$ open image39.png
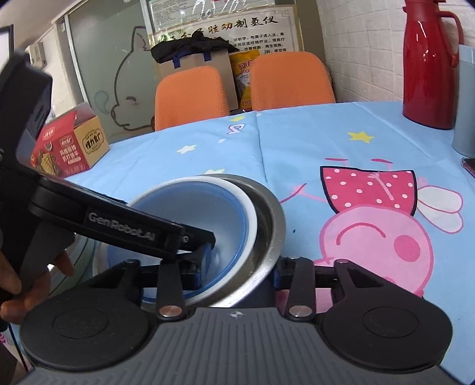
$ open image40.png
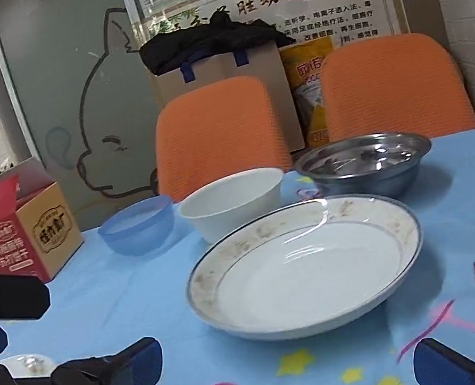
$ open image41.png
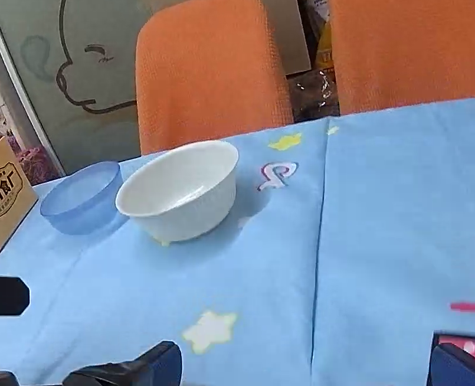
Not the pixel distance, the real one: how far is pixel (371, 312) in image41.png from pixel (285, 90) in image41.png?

Around 667 millimetres, point to point.

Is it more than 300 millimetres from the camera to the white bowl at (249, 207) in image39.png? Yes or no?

No.

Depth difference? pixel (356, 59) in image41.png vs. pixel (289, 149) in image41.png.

I'd say 371 millimetres.

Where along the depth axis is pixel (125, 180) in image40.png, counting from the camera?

1626 millimetres from the camera.

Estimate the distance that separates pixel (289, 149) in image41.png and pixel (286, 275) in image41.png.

Straight line: 182 millimetres.

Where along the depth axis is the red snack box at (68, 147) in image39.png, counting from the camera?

It's 396 millimetres away.

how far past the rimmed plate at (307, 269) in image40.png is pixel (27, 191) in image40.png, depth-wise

Looks like 250 millimetres.

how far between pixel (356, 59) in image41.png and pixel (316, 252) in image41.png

Looks like 619 millimetres.

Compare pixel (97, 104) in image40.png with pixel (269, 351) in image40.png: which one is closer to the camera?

Pixel (269, 351) in image40.png is closest.

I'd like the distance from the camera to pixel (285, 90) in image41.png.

Depth: 846 millimetres.

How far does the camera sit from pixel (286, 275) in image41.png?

Looks like 286 millimetres.

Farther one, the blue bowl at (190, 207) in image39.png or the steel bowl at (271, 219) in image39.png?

The blue bowl is further away.

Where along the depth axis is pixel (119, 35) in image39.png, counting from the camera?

I'd estimate 1057 millimetres.

